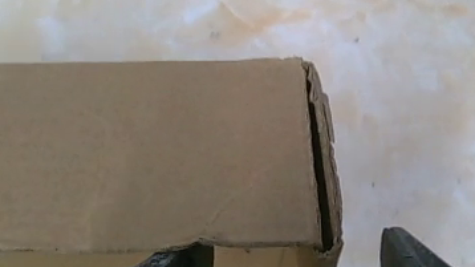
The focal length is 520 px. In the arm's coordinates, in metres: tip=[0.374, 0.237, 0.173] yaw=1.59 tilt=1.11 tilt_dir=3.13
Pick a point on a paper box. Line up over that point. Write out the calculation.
Paper box: at (35, 179)
Going straight down, the gripper lands at: (292, 242)
Error right in the picture: about -0.062 m
Error up in the picture: about 0.011 m
Picture right, in the arm's axes = (cos(yaw), sin(yaw)) = (cos(1.59), sin(1.59)) = (-0.019, 1.000)
Picture up, in the arm's axes = (-sin(yaw), cos(yaw)) = (-1.000, -0.019)
Move = error right * picture right + error up * picture up = -0.062 * (-0.019, 1.000) + 0.011 * (-1.000, -0.019) = (-0.010, -0.062) m
Goal = tip + move = (0.374, 0.237) + (-0.010, -0.062) = (0.364, 0.175) m
Distance to move = sqrt((-0.010)^2 + (-0.062)^2) = 0.063 m
Lined up already (within 0.02 m)? 0.063 >= 0.02, so no
